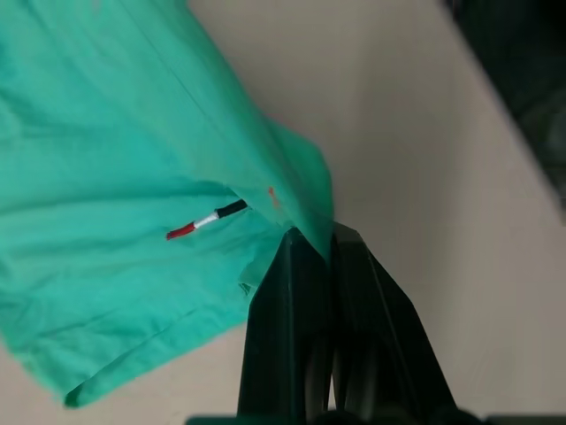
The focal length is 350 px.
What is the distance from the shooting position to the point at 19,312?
0.186 metres

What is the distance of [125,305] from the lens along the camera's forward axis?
17.6 cm

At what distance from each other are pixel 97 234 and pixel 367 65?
0.156 metres

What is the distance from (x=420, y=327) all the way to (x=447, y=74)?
13.3 centimetres

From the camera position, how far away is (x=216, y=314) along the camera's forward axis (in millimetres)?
164

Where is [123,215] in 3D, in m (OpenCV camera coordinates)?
(-0.076, 0.001, 0.168)

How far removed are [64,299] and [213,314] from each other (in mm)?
84

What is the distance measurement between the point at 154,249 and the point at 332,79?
0.391 feet

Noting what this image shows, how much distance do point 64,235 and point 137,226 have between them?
0.044 m

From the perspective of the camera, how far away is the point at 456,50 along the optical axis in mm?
154

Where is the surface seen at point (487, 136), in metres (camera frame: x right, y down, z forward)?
(0.088, -0.033, 0.147)

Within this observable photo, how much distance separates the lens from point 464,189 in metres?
0.149

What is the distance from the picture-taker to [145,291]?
0.172 m

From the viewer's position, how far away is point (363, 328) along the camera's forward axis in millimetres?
61

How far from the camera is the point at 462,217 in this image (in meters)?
0.148

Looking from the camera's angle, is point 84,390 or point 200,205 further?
point 84,390

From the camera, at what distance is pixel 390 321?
0.205ft

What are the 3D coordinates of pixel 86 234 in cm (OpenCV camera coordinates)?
(-9.9, 1.0, 17.5)

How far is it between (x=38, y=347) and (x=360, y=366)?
19.6 centimetres
